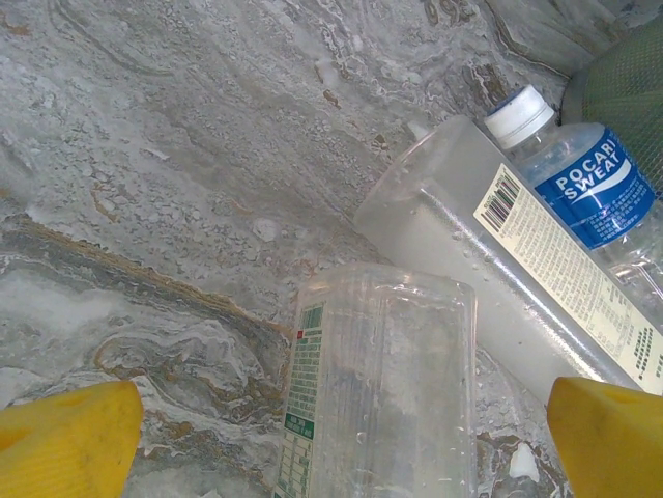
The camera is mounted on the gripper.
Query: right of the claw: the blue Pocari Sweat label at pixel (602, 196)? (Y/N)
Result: Y
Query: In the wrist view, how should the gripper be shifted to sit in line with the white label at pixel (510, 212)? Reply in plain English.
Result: 6.8 cm to the right and 1.5 cm up in the gripper's frame.
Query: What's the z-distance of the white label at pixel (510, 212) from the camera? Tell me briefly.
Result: Depth: 16.3 cm.
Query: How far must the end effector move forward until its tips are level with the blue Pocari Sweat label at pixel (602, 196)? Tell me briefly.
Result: I'd say 12.6 cm.
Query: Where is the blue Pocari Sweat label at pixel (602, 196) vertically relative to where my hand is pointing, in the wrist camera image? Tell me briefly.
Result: Shift 0.9 cm up to line up.
